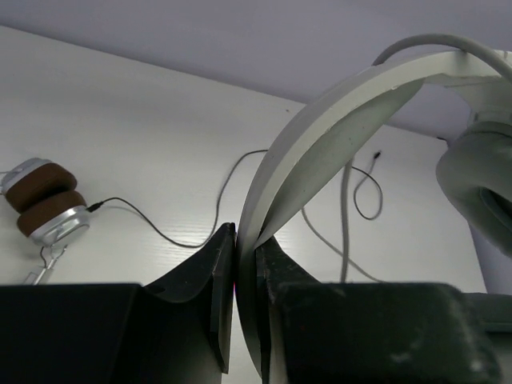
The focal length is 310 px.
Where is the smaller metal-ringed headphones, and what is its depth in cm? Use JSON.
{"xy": [38, 188], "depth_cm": 35.5}
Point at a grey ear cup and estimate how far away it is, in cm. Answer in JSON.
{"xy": [474, 171], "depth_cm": 15.1}
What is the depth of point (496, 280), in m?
0.686
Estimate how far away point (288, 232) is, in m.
0.545
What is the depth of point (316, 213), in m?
0.582
